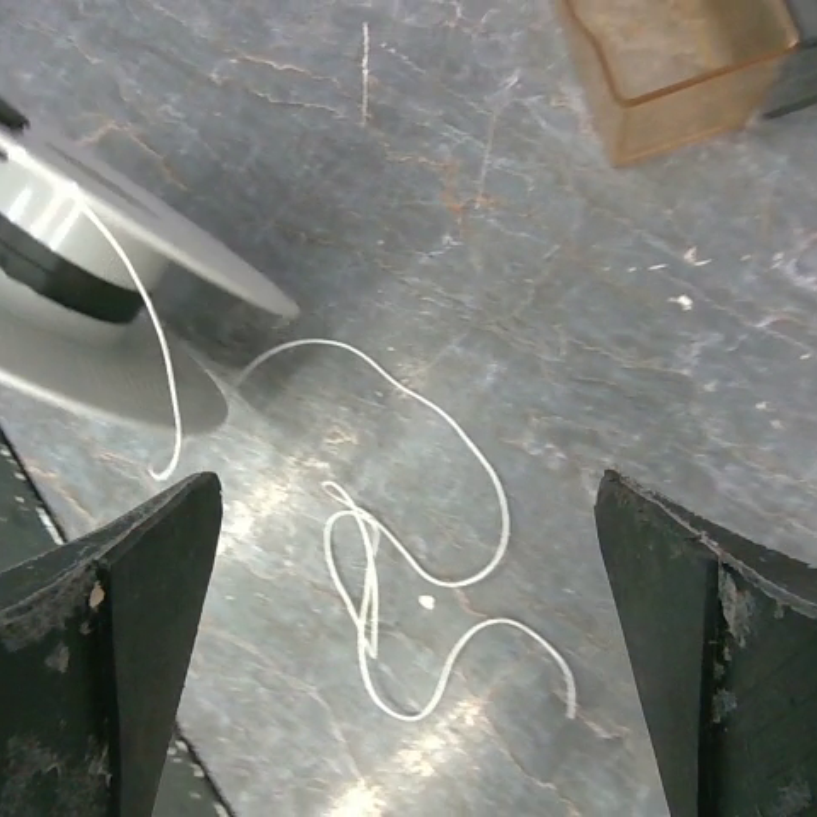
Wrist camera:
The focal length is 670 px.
Prompt: Say whether the arm needs to shift left or right to align with the amber translucent plastic box located at column 640, row 68.
Response: right

Prompt: How far does the TCP still need to travel forward to reach the level of the amber translucent plastic box located at column 640, row 68, in m? Digits only.
Response: 0.296

